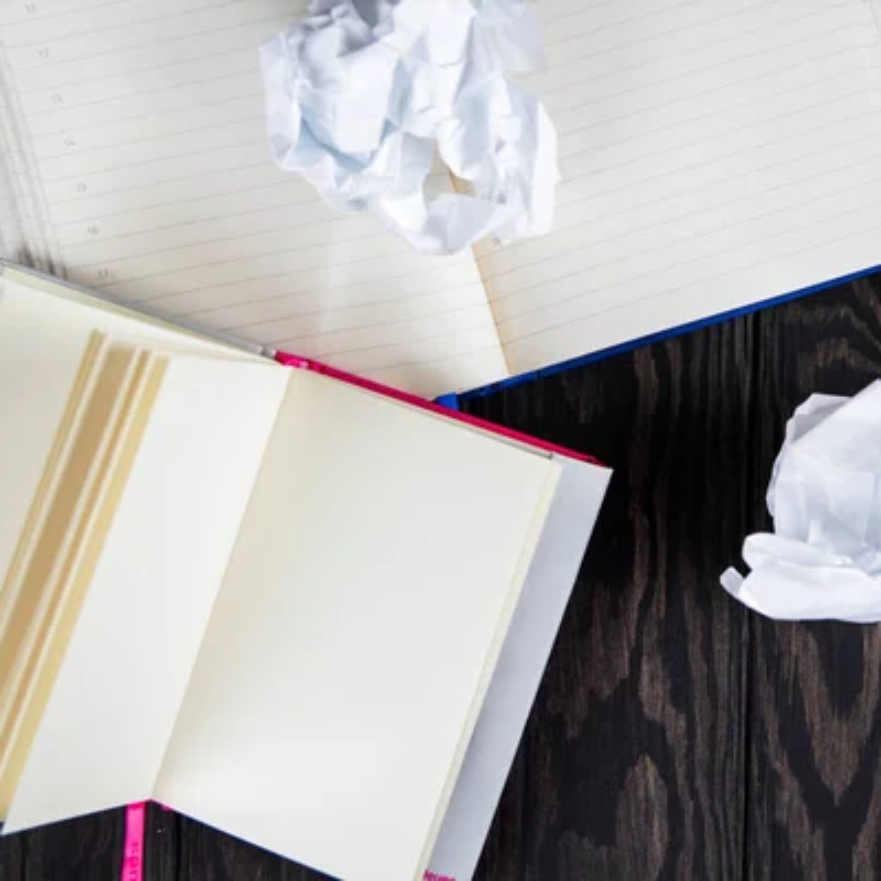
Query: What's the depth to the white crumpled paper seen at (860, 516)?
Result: 22.4 inches from the camera.
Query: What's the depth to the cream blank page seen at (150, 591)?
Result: 20.8 inches from the camera.
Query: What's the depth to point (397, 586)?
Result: 21.9 inches from the camera.
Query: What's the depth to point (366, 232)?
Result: 22.6 inches from the camera.
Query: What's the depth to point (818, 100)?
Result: 22.9 inches from the camera.
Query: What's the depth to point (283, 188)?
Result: 22.5 inches from the camera.
